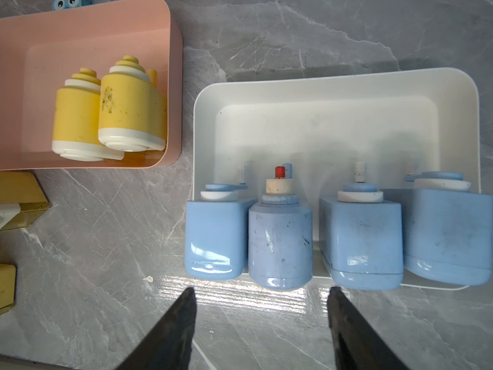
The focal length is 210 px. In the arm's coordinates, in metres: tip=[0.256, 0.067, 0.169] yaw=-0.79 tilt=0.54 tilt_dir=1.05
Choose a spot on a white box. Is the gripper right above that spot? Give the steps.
White box: pixel (326, 101)
Where the gripper would land: (277, 254)
Gap right in the picture: about 0.047 m
Gap up in the picture: about 0.142 m
Picture right, in the arm's axes = (cos(yaw), sin(yaw)) = (cos(-0.79), sin(-0.79)) = (0.704, -0.710)
Picture up, in the arm's axes = (-sin(yaw), cos(yaw)) = (0.710, 0.704)
Move = gap right * picture right + gap up * picture up = 0.047 * (0.704, -0.710) + 0.142 * (0.710, 0.704) = (0.134, 0.067) m
Target = tip + move = (0.256, 0.067) + (0.134, 0.067) = (0.390, 0.134) m
Distance to move = sqrt(0.134^2 + 0.067^2) = 0.150 m
Lined up (within 0.02 m)? 0.150 >= 0.02, so no
